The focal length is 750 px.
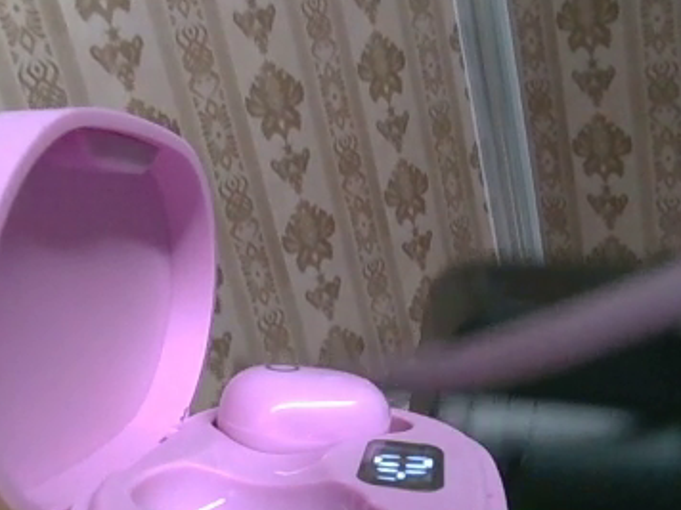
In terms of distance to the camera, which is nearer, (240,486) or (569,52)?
(240,486)

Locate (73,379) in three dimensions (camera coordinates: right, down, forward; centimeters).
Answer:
(-3.2, 1.5, 8.7)

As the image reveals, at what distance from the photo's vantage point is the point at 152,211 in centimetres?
9.9

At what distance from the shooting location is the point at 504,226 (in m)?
0.93

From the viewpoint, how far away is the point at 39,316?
0.264 ft

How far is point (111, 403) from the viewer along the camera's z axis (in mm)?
93

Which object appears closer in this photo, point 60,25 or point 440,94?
point 60,25

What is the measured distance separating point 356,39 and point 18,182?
29.25 inches

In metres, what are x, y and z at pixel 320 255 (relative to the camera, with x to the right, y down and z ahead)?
(-0.021, 0.001, 0.760)

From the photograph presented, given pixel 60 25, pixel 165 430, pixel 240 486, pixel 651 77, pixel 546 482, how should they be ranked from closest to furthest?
pixel 240 486 < pixel 165 430 < pixel 546 482 < pixel 60 25 < pixel 651 77

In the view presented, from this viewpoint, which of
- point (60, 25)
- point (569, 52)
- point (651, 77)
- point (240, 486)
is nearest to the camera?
point (240, 486)

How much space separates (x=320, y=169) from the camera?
29.65 inches

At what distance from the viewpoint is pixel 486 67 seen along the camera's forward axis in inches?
34.21

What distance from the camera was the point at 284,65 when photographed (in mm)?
715

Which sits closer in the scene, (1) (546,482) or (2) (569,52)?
(1) (546,482)

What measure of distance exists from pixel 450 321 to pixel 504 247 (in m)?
0.81

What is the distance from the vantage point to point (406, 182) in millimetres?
830

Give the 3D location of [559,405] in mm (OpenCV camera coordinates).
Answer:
(40, 28, 137)

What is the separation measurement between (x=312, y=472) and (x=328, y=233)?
69.2cm

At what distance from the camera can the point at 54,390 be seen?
0.08 meters

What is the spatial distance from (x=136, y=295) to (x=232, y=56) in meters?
0.61

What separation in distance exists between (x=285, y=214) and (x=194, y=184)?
2.072ft

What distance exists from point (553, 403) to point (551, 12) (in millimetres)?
755
